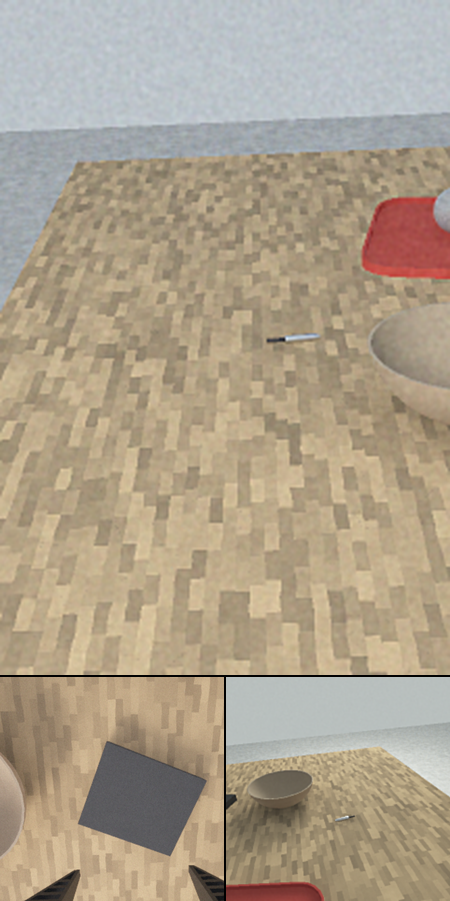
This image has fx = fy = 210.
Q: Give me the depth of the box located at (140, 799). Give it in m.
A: 0.285m
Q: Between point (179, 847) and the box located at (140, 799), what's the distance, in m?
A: 0.109m
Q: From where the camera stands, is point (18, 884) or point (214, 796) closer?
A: point (214, 796)
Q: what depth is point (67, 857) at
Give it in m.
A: 0.341m
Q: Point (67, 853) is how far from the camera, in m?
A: 0.339m
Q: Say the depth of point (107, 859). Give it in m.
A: 0.335m
